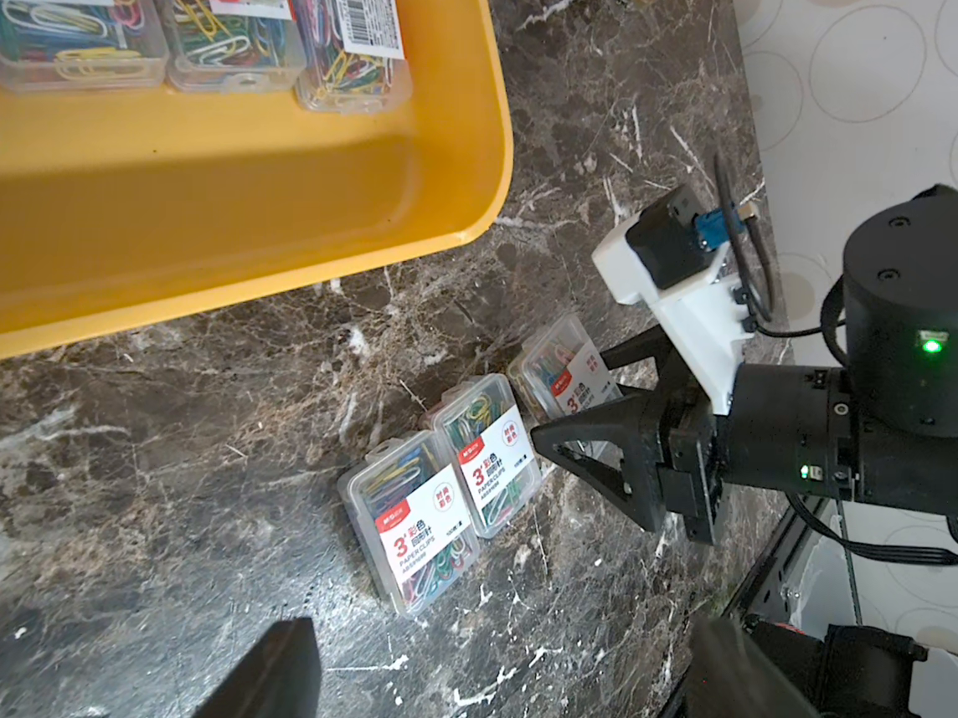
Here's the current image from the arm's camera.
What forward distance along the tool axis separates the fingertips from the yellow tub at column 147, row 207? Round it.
For the fingertips to be even with the yellow tub at column 147, row 207, the arm must advance 15 cm.
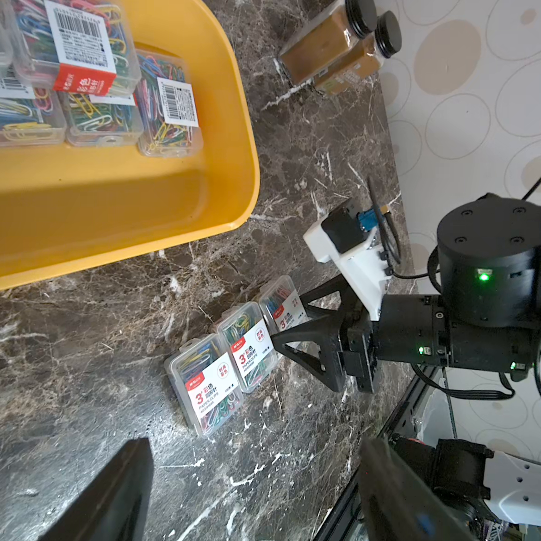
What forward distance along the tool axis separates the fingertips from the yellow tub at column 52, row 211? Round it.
For the fingertips to be even with the yellow tub at column 52, row 211, the arm must advance 14 cm.
